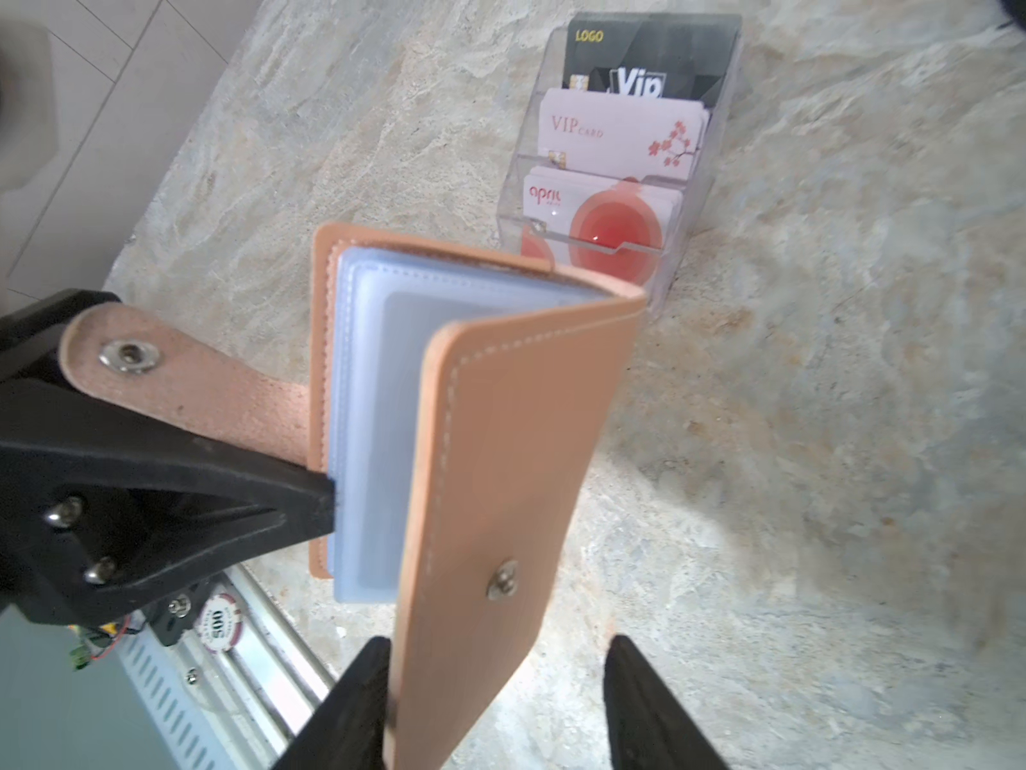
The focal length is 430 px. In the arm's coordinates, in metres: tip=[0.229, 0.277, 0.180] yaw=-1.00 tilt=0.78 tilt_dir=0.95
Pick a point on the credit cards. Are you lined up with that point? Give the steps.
Credit cards: pixel (617, 139)
Going straight down, the gripper lands at: (546, 616)
Gap right in the image: about 0.029 m
Gap up in the image: about 0.217 m
Image right, in the arm's axes = (cos(yaw), sin(yaw)) = (cos(-1.00), sin(-1.00)) = (0.540, -0.841)
Image up, in the arm's axes = (-sin(yaw), cos(yaw)) = (0.841, 0.540)
Move = gap right * image right + gap up * image up = 0.029 * (0.540, -0.841) + 0.217 * (0.841, 0.540) = (0.198, 0.093) m
Target = tip + move = (0.229, 0.277) + (0.198, 0.093) = (0.427, 0.370) m
Distance to move = sqrt(0.198^2 + 0.093^2) = 0.219 m
Lined up (within 0.02 m)? 0.219 >= 0.02, so no
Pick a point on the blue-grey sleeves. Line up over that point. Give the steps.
Blue-grey sleeves: pixel (376, 412)
Going straight down, the gripper lands at: (546, 616)
Gap right in the image: about -0.027 m
Gap up in the image: about 0.051 m
Image right, in the arm's axes = (cos(yaw), sin(yaw)) = (cos(-1.00), sin(-1.00)) = (0.540, -0.841)
Image up, in the arm's axes = (-sin(yaw), cos(yaw)) = (0.841, 0.540)
Move = gap right * image right + gap up * image up = -0.027 * (0.540, -0.841) + 0.051 * (0.841, 0.540) = (0.028, 0.050) m
Target = tip + move = (0.229, 0.277) + (0.028, 0.050) = (0.257, 0.327) m
Distance to move = sqrt(0.028^2 + 0.050^2) = 0.057 m
Lined up already (within 0.02 m)? 0.057 >= 0.02, so no
